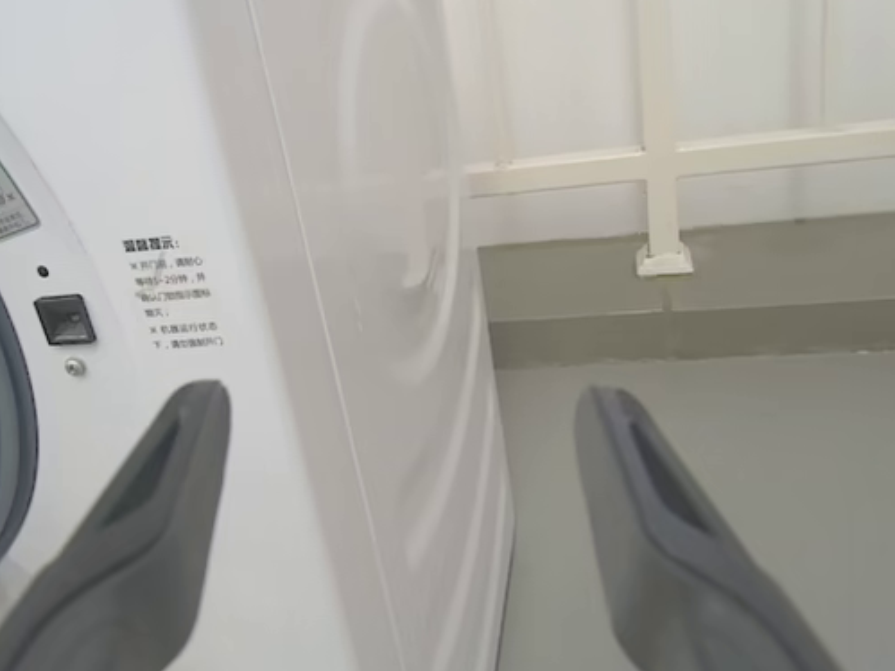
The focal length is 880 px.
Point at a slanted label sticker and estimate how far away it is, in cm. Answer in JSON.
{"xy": [174, 296], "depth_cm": 32.5}
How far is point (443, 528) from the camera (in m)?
0.582
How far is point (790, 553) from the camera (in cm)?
80.1
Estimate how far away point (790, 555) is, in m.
0.801
